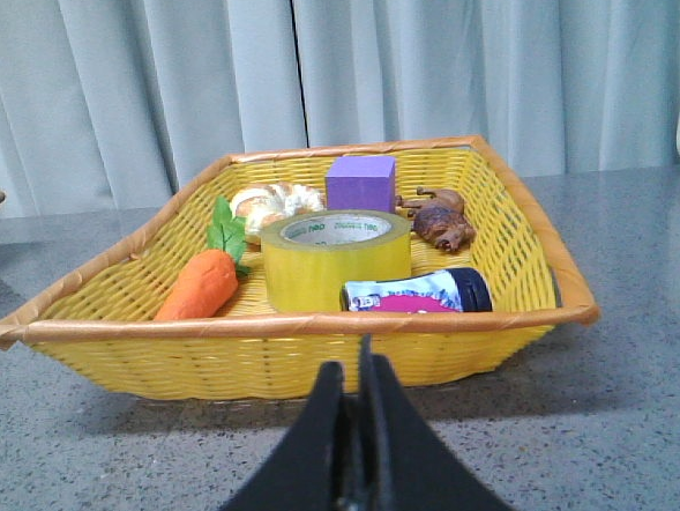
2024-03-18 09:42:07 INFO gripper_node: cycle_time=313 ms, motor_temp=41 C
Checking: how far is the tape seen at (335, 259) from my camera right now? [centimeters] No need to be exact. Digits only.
37

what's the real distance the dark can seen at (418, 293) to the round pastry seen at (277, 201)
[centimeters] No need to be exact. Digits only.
26

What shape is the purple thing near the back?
Roughly a cube

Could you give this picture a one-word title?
Assortment

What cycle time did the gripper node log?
The logged cycle time was 313 ms.

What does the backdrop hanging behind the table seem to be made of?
Pale, draped fabric

